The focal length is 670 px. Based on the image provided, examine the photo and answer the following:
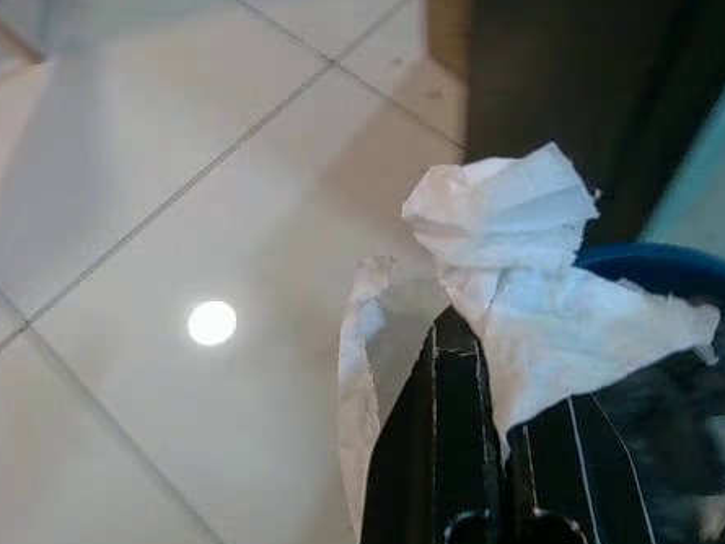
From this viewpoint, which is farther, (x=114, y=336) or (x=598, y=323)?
(x=114, y=336)

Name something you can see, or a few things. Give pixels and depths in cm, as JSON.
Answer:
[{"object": "crumpled white tissue", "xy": [531, 269], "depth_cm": 8.8}]

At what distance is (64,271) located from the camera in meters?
0.907

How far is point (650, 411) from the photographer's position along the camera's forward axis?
55.3cm

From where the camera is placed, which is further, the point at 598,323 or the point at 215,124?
the point at 215,124

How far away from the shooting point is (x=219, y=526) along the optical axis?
0.769 meters

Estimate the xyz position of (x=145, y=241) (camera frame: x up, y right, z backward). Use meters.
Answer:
(0.041, -0.288, -0.913)

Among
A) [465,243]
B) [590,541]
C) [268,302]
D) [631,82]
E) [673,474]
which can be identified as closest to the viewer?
[590,541]

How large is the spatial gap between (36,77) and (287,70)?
0.391m

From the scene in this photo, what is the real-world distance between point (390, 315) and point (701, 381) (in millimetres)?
522

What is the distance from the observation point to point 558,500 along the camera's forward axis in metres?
0.066

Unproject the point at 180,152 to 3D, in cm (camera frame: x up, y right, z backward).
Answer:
(17.2, -25.9, -96.5)

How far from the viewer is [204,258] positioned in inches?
35.32

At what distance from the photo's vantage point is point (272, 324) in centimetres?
85.4

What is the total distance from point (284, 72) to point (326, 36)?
3.68 inches

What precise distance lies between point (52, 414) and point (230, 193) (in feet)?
1.147

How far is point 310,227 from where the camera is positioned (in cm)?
89.9

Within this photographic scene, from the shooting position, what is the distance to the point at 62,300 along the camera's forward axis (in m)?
0.892
